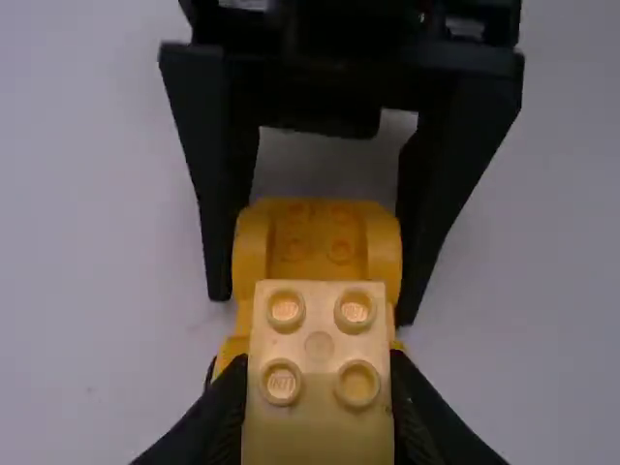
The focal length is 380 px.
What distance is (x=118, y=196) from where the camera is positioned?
17.5cm

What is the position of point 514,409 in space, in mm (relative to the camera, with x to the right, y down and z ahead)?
(68, 60, 131)

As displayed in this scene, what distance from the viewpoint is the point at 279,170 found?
7.21 inches

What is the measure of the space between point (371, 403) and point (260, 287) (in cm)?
3.6

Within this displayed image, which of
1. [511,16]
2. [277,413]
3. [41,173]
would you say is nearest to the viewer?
[277,413]

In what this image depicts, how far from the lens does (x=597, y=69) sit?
22.8 centimetres

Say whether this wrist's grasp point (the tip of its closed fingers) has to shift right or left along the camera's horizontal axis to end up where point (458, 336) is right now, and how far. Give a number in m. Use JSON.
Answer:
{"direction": "right", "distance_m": 0.053}

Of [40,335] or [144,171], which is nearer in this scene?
[40,335]

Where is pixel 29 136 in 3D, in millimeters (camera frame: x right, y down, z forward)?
(-149, -52, 193)

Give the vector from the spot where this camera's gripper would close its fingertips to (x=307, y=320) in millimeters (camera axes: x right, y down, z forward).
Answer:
(-3, -15, -7)

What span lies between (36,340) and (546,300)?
0.652 feet

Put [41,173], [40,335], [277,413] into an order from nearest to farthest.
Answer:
1. [277,413]
2. [40,335]
3. [41,173]

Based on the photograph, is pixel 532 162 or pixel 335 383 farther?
pixel 532 162

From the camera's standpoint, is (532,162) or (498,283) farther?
(532,162)

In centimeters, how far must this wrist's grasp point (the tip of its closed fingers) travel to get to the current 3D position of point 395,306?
4.8

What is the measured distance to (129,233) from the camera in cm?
16.4

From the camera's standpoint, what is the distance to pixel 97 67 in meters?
0.222

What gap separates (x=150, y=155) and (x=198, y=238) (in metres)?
0.057

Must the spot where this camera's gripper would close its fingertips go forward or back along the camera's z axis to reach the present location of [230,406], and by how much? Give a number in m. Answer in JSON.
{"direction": "back", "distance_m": 0.027}

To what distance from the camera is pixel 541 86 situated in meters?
0.219

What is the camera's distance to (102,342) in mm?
140

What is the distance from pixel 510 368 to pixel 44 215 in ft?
0.672

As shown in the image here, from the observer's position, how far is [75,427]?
0.126 metres

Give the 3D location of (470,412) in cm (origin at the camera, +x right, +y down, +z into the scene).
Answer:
(5.3, 6.1, 13.0)

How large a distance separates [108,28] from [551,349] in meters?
0.303

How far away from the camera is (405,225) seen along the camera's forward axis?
0.138m

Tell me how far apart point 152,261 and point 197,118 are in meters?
0.074
